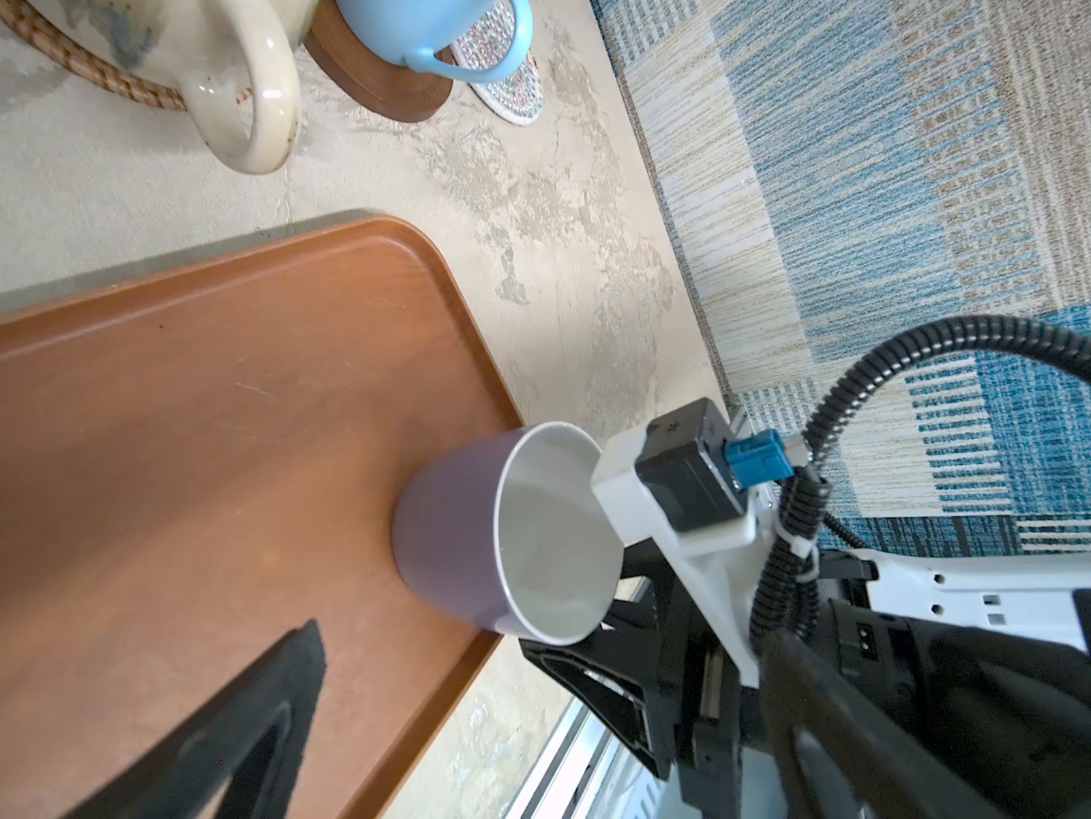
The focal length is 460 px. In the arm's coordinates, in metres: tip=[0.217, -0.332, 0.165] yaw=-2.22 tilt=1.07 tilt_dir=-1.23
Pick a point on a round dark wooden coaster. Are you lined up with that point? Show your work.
Round dark wooden coaster: at (404, 95)
Spot straight below the gripper: (279, 620)
Gap right in the image ≈ 0.015 m
Gap up in the image ≈ 0.278 m
Image right, in the arm's axes = (cos(yaw), sin(yaw)) = (cos(-2.22), sin(-2.22)) = (-0.605, -0.797)
Image up, in the arm's axes = (-sin(yaw), cos(yaw)) = (0.797, -0.605)
Move = gap right × image right + gap up × image up = 0.015 × (-0.605, -0.797) + 0.278 × (0.797, -0.605) = (0.212, -0.180) m
New position = tip + move = (0.217, -0.332) + (0.212, -0.180) = (0.429, -0.512) m
Length of the move = √(0.212² + (-0.180)²) = 0.278 m
Lined up (within 0.02 m)? 0.278 ≥ 0.02, so no
